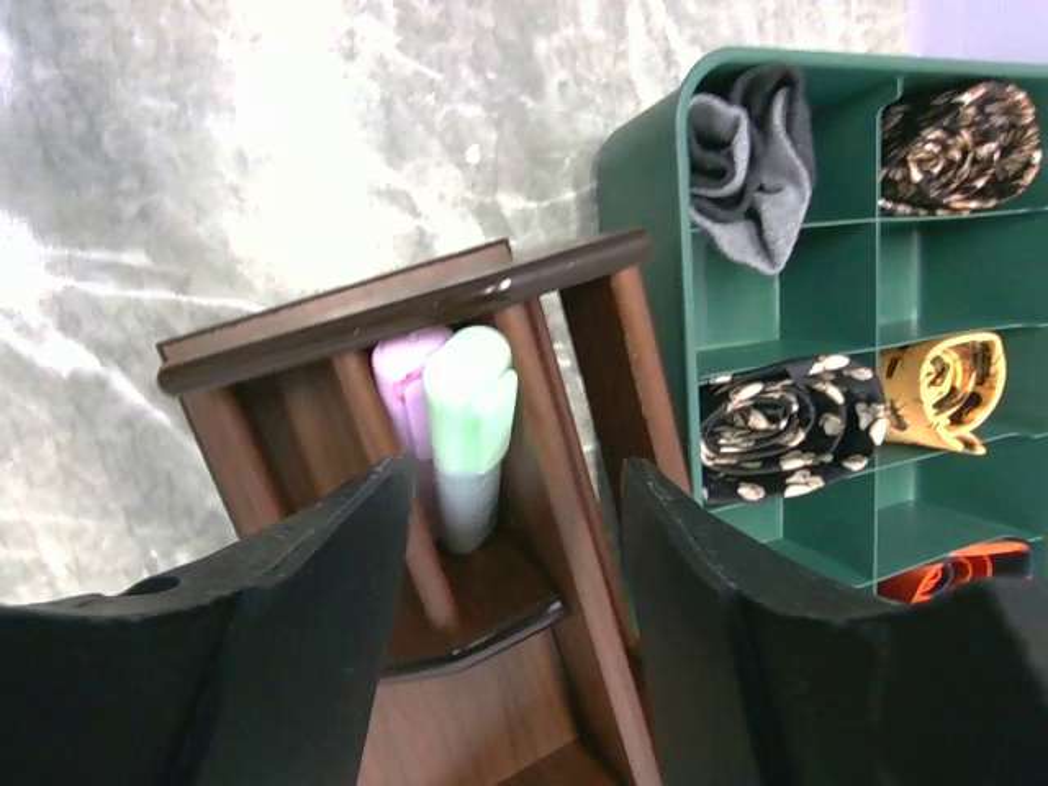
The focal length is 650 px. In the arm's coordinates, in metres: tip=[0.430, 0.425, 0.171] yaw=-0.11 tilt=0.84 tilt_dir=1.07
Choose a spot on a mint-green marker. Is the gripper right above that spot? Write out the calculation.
Mint-green marker: at (467, 377)
Where the gripper would land: (483, 450)
Error right in the image ≈ -0.008 m
Error up in the image ≈ 0.020 m
Image right, in the arm's axes = (cos(yaw), sin(yaw)) = (cos(-0.11), sin(-0.11)) = (0.994, -0.110)
Image up, in the arm's axes = (-sin(yaw), cos(yaw)) = (0.110, 0.994)
Move = error right · image right + error up · image up = -0.008 · (0.994, -0.110) + 0.020 · (0.110, 0.994) = (-0.006, 0.021) m
New position = tip + move = (0.430, 0.425) + (-0.006, 0.021) = (0.424, 0.446) m
Distance to move = √((-0.006)² + 0.021²) = 0.022 m
Lined up (within 0.02 m)? 0.022 ≥ 0.02, so no
